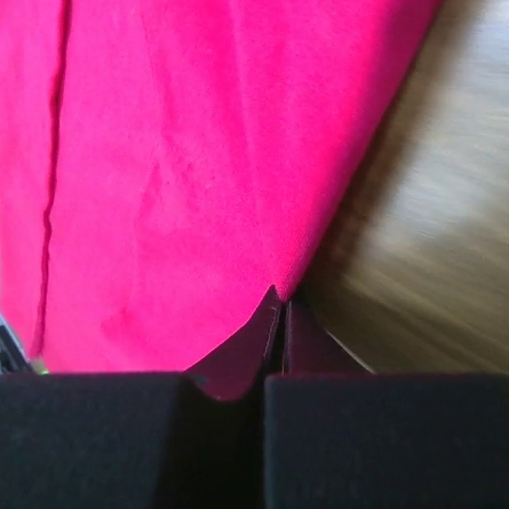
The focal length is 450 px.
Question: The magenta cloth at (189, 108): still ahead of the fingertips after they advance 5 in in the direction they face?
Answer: No.

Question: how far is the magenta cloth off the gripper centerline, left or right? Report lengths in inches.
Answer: 1.3 in left.

